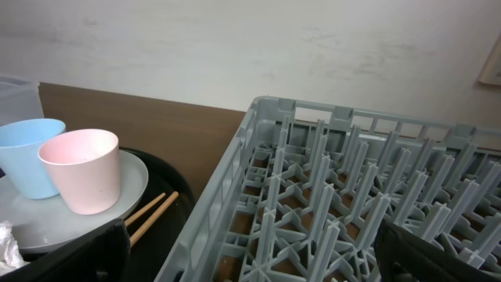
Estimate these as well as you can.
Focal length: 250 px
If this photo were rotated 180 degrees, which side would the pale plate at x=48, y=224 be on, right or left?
right

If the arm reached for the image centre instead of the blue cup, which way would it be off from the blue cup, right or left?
right

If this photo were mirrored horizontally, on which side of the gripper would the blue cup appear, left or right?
right

